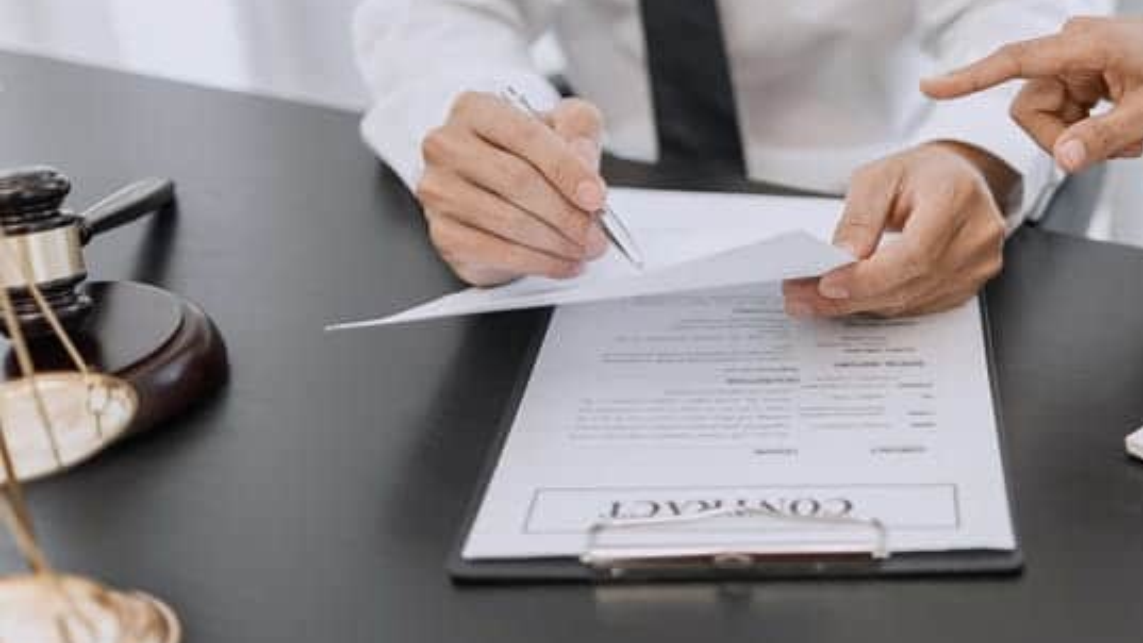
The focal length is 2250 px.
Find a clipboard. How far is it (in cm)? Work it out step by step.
Pixel: (718, 554)
Edge pixels: (458, 537), (1016, 529)
Apparent size = √((1016 − 458)² + (537 − 529)²) = 558 px
True size ≈ 21.3 cm
Distance from the camera = focal length × true size / apparent size = 2250 × 21.3 / 558 = 85.9 cm
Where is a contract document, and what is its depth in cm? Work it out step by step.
Pixel: (746, 431)
Edge pixels: (503, 443), (992, 422)
Apparent size = √((992 − 503)² + (443 − 422)²) = 489 px
True size ≈ 20.7 cm
Distance from the camera = focal length × true size / apparent size = 2250 × 20.7 / 489 = 95.2 cm
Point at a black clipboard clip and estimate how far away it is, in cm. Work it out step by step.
Pixel: (731, 552)
Edge pixels: (584, 548), (886, 543)
Apparent size = √((886 − 584)² + (548 − 543)²) = 302 px
True size ≈ 11.6 cm
Distance from the camera = focal length × true size / apparent size = 2250 × 11.6 / 302 = 86.4 cm
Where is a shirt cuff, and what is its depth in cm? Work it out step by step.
Pixel: (433, 111)
Edge pixels: (367, 141), (535, 71)
Apparent size = √((535 − 367)² + (141 − 71)²) = 182 px
True size ≈ 10.4 cm
Distance from the camera = focal length × true size / apparent size = 2250 × 10.4 / 182 = 128.6 cm
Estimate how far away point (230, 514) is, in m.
0.911
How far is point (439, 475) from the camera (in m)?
0.933
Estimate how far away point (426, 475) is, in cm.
93.3
